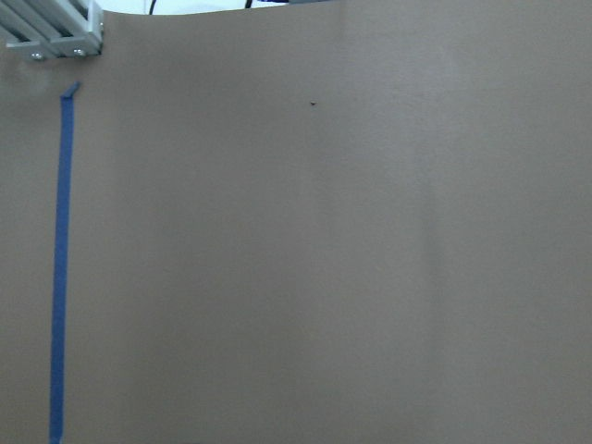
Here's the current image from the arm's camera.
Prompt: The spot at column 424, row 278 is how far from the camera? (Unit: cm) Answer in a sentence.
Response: The spot at column 424, row 278 sits about 28.7 cm away.

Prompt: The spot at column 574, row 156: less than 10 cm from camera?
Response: no

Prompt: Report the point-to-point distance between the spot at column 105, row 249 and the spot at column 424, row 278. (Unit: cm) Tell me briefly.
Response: roughly 22.5 cm

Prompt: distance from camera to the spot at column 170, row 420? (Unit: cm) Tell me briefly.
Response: About 28.9 cm from the camera.

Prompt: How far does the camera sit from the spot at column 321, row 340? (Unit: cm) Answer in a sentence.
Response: The camera is 28.8 cm from the spot at column 321, row 340.

